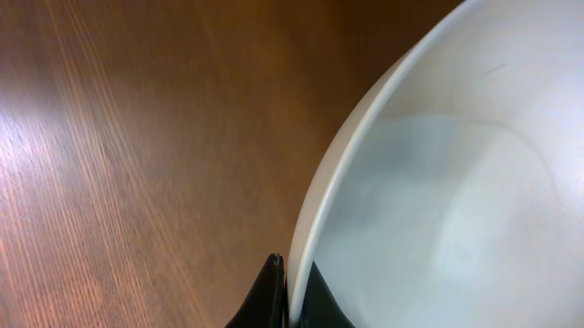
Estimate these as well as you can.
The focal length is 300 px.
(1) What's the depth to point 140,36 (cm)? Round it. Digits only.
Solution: 23
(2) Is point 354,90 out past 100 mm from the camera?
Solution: yep
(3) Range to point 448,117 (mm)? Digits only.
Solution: 117
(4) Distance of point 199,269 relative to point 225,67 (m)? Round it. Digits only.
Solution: 0.15
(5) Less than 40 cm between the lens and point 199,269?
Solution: yep
